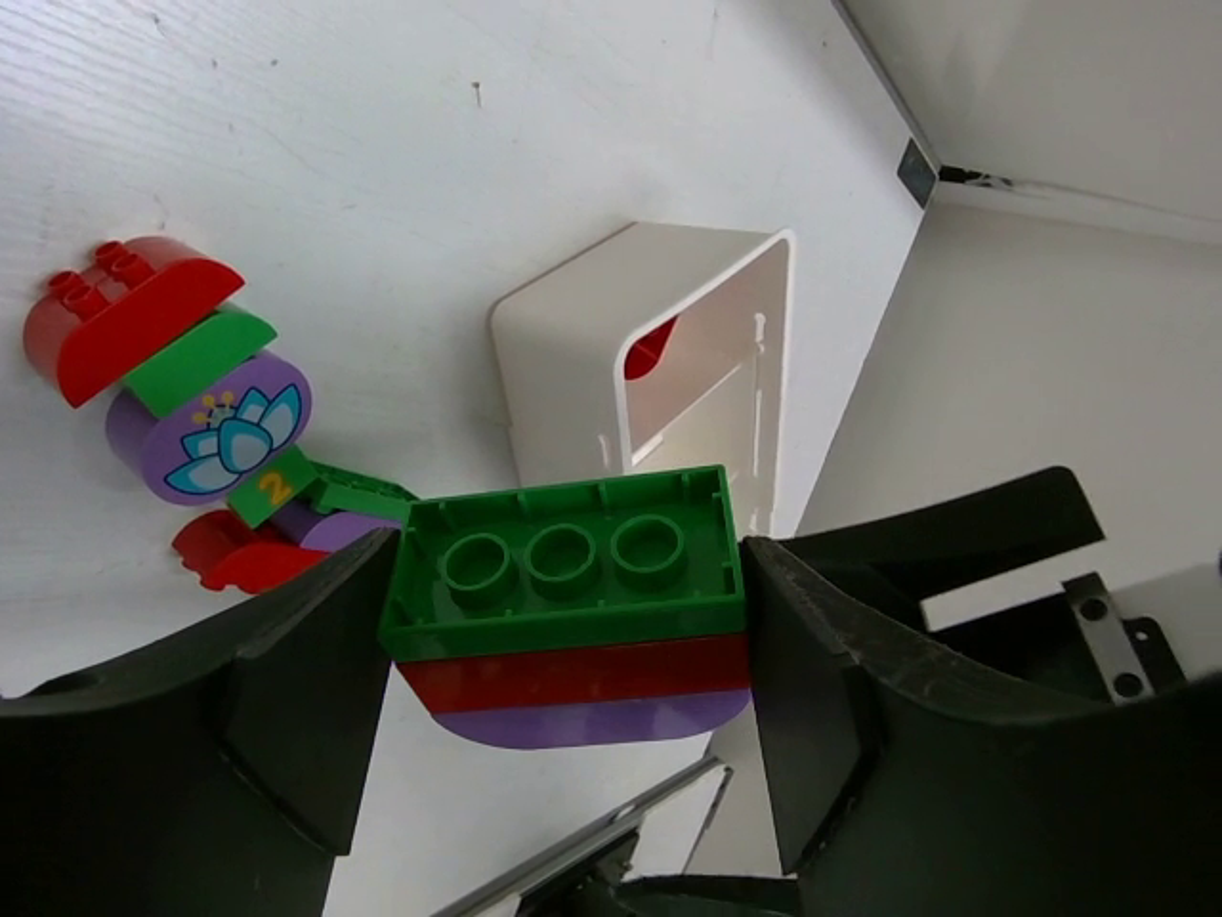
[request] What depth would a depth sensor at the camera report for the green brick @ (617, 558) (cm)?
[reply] 12.9 centimeters
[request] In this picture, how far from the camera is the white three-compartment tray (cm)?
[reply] 34.6 centimeters
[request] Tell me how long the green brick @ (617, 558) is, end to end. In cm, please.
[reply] 6.1 centimeters
